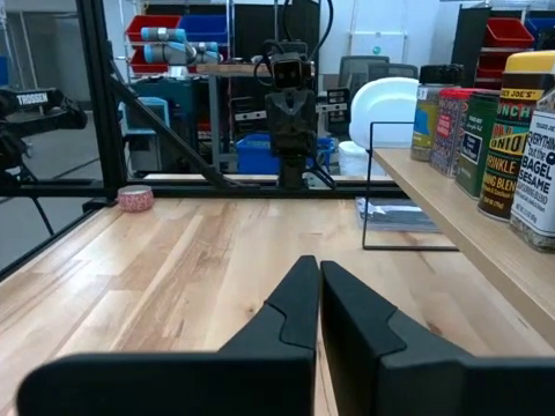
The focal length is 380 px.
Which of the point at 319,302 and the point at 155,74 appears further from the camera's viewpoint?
the point at 155,74

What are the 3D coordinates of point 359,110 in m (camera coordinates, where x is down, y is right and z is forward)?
(-0.461, 0.386, 1.768)

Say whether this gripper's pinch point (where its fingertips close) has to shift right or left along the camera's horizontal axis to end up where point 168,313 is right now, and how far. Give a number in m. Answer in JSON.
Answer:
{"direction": "left", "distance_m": 0.129}

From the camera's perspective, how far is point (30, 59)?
3862 millimetres

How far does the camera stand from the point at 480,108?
293 millimetres

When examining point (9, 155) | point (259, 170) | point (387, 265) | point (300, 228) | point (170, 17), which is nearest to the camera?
point (387, 265)

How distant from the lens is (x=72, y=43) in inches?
156.03

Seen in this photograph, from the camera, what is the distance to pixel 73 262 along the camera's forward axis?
1.674 ft

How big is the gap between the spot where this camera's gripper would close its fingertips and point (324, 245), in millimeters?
455

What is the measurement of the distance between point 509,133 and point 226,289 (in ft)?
1.082

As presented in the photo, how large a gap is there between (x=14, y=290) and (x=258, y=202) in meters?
0.417

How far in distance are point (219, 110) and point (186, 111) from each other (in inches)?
10.12

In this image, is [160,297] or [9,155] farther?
[9,155]

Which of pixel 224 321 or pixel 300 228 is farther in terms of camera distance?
pixel 300 228

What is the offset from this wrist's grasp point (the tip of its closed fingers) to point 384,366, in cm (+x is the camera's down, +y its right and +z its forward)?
(0.5, 0.4, -5.3)

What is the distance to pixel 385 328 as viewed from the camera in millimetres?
65

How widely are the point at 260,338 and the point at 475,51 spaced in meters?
4.056

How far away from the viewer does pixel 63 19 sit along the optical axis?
12.754 ft

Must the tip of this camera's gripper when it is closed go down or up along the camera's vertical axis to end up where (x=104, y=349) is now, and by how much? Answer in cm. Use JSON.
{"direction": "down", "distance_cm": 11.2}

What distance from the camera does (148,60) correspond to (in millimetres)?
2612

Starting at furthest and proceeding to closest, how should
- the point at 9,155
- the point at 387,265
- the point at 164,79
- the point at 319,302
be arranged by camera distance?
1. the point at 164,79
2. the point at 9,155
3. the point at 387,265
4. the point at 319,302

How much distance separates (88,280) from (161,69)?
2.512 m

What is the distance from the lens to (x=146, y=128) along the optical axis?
101.73 inches

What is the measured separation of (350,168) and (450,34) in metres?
2.658

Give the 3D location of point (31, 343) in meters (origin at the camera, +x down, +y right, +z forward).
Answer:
(0.129, -0.233, 0.356)

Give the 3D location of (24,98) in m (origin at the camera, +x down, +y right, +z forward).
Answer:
(-0.214, -0.495, 0.742)

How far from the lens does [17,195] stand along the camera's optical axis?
0.785m
